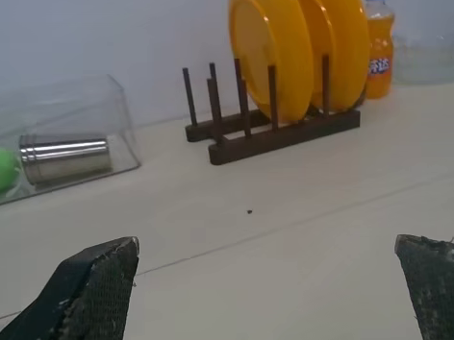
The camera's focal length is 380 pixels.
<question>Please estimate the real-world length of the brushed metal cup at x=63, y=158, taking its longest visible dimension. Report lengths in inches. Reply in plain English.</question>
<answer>The estimate for the length of the brushed metal cup at x=63, y=158 is 3.9 in.</answer>
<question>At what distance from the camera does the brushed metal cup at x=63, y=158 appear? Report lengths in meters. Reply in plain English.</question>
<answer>From the viewpoint of this photo, the brushed metal cup at x=63, y=158 is 0.427 m away.</answer>
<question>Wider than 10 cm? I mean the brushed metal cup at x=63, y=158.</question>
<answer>Nope.</answer>
